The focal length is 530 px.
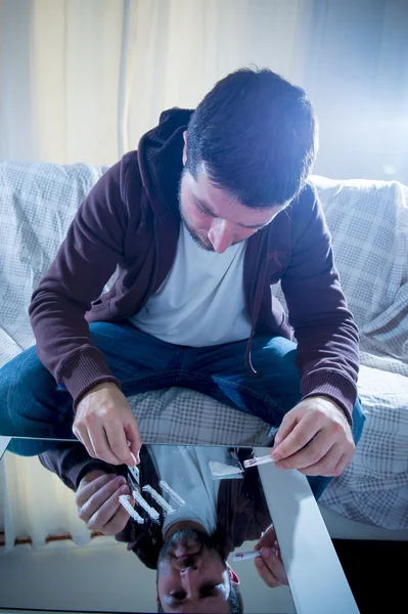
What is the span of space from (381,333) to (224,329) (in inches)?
23.2

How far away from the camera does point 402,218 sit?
1614 millimetres

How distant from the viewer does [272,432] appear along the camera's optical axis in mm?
1084

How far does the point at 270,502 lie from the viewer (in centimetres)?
79

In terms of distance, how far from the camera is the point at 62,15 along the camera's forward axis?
185cm

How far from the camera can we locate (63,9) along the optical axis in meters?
1.84

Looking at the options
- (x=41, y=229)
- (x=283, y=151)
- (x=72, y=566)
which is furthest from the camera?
(x=41, y=229)

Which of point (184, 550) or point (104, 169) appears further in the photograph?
point (104, 169)

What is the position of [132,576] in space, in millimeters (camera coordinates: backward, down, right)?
(-643, 329, -87)

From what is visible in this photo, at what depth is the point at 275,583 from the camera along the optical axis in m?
0.65

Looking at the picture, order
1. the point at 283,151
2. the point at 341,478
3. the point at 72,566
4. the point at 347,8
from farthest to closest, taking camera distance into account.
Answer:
1. the point at 347,8
2. the point at 341,478
3. the point at 283,151
4. the point at 72,566

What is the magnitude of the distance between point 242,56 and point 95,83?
55cm

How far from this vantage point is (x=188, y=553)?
687mm

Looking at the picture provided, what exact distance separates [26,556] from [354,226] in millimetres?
1291

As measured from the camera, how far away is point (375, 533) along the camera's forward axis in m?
1.20

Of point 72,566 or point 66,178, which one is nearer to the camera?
point 72,566

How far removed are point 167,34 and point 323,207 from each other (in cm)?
88

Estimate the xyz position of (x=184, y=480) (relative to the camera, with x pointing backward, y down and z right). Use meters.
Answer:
(-0.83, 0.27, -0.03)

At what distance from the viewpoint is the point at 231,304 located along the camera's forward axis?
3.92 ft

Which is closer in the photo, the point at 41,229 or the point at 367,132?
the point at 41,229

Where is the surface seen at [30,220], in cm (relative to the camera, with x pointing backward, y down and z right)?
(-155, -25, -51)

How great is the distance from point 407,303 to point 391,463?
0.55 meters

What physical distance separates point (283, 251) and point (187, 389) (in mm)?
376
